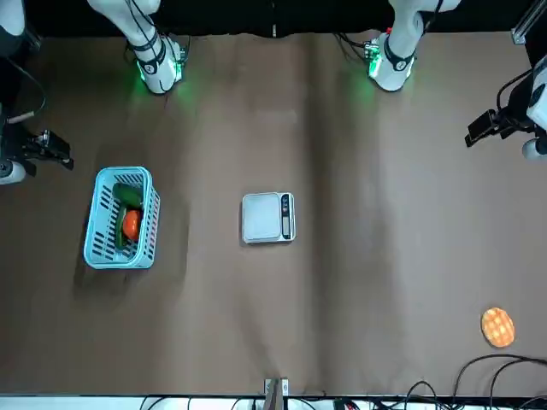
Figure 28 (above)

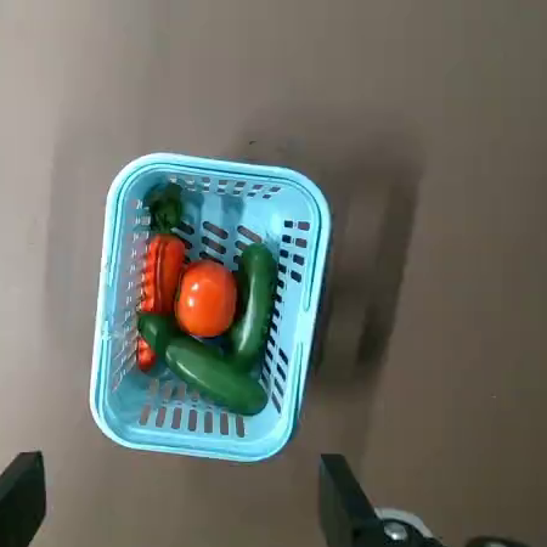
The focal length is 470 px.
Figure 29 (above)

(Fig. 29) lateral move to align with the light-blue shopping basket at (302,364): 3.6 in to the right
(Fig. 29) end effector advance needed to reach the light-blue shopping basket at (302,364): 11.0 in
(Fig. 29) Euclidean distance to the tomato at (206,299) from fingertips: 13.8 in
